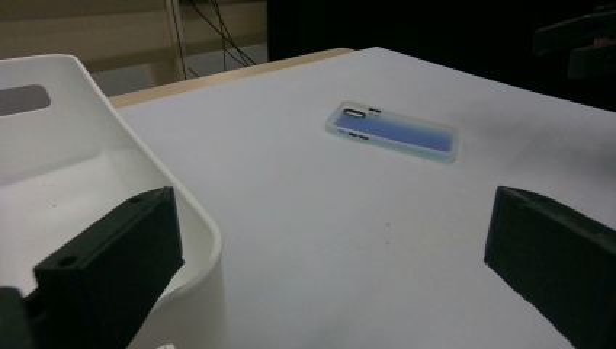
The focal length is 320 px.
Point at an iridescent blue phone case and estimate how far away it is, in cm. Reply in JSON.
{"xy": [395, 131], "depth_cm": 38.2}
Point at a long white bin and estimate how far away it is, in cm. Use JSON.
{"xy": [73, 167], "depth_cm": 29.0}
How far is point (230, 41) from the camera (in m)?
1.70
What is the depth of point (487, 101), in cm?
47.0
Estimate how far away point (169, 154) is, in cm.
31.5
